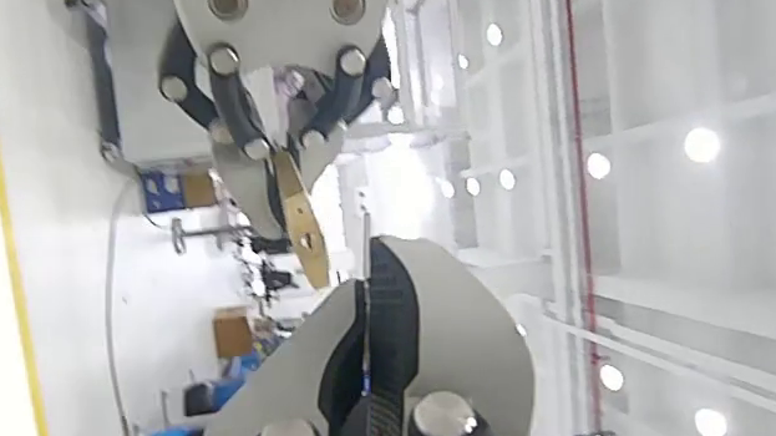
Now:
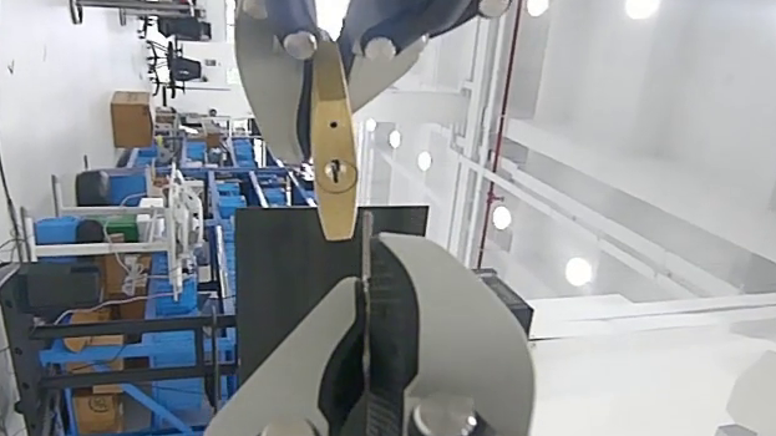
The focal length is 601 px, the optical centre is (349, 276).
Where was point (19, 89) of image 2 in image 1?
[132, 317]
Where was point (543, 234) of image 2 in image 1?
[662, 389]
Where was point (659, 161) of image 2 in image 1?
[769, 292]
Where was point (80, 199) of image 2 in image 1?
[187, 411]
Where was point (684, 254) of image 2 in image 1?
out of view
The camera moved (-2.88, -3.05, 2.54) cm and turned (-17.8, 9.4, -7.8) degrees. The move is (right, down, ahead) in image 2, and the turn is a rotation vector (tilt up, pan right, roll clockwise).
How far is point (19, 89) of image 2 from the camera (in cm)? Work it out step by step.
In image 1: (132, 317)
Lens distortion: too large to triangulate
Depth ≈ 300.7 cm
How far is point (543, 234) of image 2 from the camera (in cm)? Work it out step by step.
In image 1: (662, 389)
Lens distortion: small
Corrected for the turn = (662, 389) rotated by (17.8, -9.4, 7.8) degrees = (537, 231)
Shift in x = 537 - 543 = -6 px, too small to triangulate
Depth ≈ 511.2 cm
